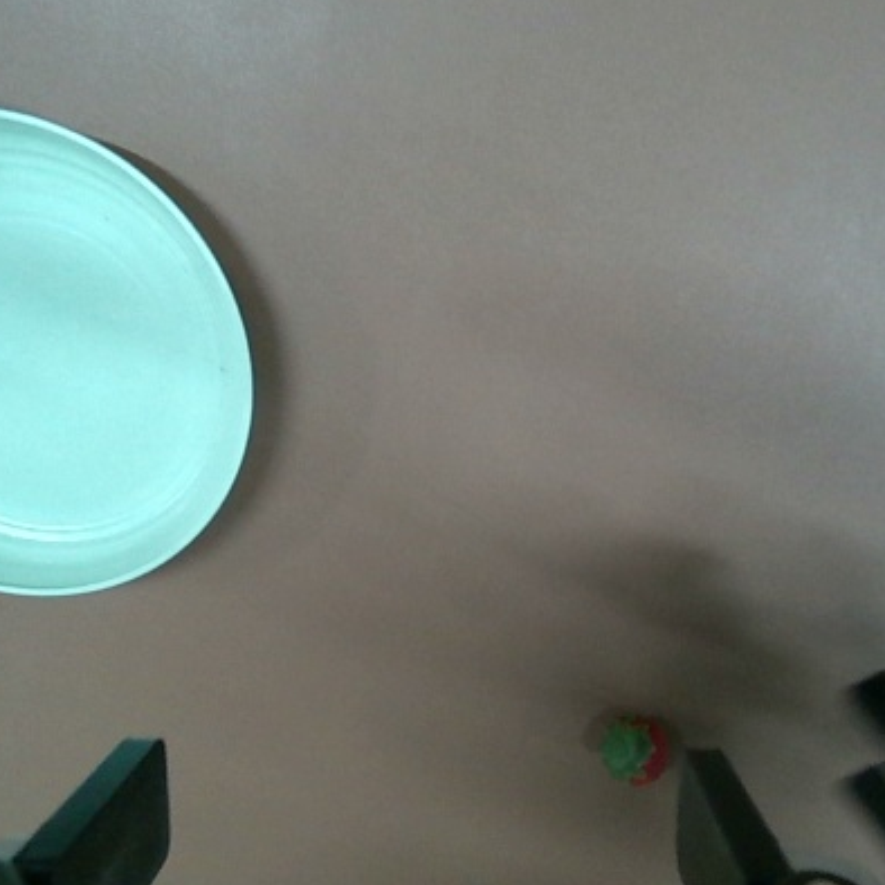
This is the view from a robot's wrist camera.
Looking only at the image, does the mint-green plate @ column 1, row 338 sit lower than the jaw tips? No.
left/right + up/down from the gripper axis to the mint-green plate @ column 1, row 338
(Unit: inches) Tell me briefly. You'd move 8 inches to the left and 4 inches up.
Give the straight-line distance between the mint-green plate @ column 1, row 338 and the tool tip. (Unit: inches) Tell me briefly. Around 12 inches, I'd say.
